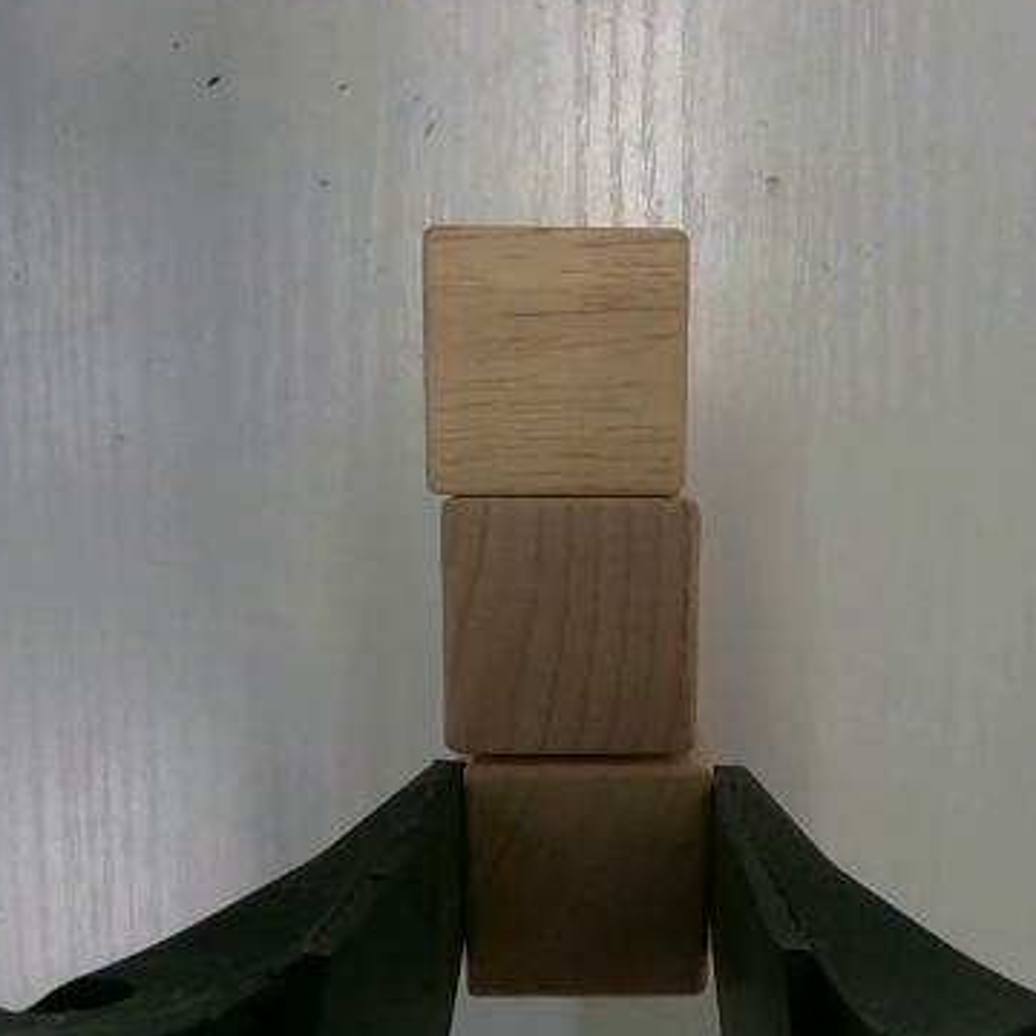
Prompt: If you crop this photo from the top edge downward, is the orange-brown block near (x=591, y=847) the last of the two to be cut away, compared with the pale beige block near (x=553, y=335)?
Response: Yes

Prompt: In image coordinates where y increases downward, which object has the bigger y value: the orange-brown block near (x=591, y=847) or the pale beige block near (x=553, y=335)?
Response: The orange-brown block

